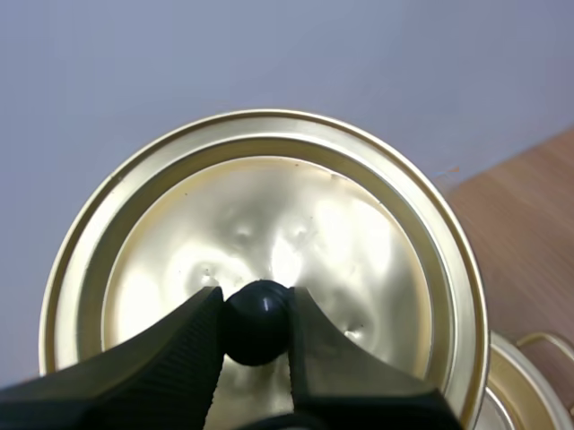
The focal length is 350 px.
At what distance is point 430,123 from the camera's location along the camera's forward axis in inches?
14.96

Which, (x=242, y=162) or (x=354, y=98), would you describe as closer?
(x=242, y=162)

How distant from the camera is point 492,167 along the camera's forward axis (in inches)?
17.84

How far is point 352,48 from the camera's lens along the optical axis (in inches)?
11.26

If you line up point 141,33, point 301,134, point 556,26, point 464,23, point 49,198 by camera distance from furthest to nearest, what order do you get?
point 556,26
point 464,23
point 49,198
point 141,33
point 301,134

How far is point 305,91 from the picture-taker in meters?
0.297

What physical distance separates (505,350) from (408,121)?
0.757 feet

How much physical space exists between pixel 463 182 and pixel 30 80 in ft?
1.491

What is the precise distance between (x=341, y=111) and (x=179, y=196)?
21.5 centimetres

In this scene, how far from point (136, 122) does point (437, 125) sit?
30.6cm

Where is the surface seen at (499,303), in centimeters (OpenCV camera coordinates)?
(21.0, 9.1, 35.2)

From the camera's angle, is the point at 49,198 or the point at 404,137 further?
the point at 404,137

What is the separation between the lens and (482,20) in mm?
313

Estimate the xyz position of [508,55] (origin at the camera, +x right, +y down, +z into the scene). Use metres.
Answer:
(0.220, -0.164, 0.354)

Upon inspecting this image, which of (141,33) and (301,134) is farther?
(141,33)

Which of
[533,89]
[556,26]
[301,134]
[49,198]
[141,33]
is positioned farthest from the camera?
[533,89]

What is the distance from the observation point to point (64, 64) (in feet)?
0.715

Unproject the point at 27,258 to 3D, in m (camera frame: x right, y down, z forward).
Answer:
(-0.237, 0.040, 0.308)

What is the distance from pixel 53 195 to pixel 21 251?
69 millimetres

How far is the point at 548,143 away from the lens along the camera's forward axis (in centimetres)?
45.2

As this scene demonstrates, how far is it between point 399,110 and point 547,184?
222 mm

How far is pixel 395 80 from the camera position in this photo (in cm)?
32.4

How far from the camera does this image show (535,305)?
13.47 inches
